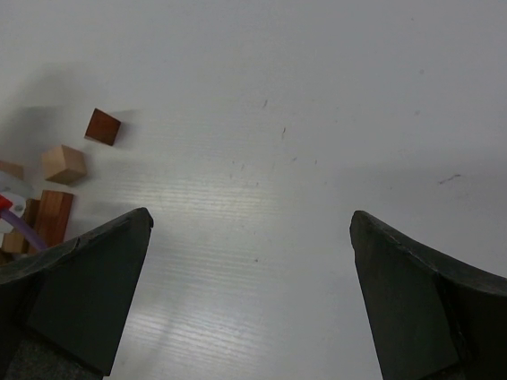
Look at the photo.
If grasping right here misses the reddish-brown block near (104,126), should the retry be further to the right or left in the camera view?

left

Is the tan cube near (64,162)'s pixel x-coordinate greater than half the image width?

no

